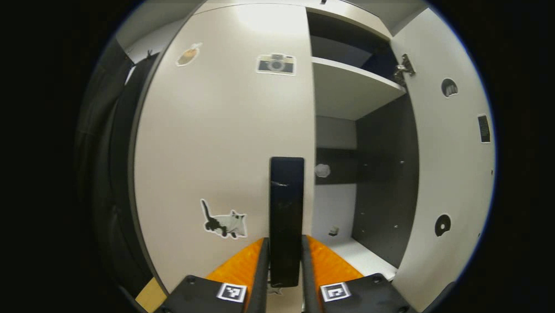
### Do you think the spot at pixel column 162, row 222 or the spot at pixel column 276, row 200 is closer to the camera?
spot at pixel column 276, row 200

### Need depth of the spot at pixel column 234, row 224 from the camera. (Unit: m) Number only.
0.177

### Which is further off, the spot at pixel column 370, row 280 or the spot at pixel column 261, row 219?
spot at pixel column 261, row 219

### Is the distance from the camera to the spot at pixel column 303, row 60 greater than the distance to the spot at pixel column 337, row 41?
No.

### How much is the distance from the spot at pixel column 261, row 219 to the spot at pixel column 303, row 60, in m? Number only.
0.217

